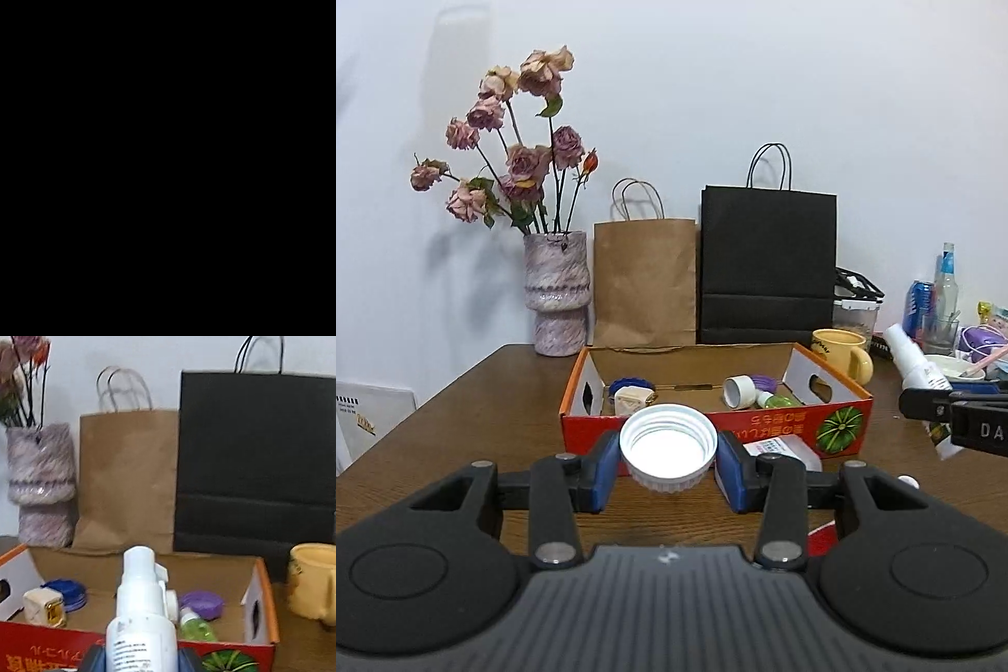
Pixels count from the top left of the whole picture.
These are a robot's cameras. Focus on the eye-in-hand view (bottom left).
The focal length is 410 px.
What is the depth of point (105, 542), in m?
0.738
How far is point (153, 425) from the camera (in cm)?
67.1
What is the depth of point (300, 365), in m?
0.607
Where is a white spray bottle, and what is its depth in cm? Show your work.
Location: (144, 661)
Opposite edges: (106, 656), (178, 656)
Size in pixels = 178 - 106 = 72 px
Physical size ≈ 2.4 cm
Depth = focal length * physical size / size in pixels = 410 * 2.4 / 72 = 13.7 cm
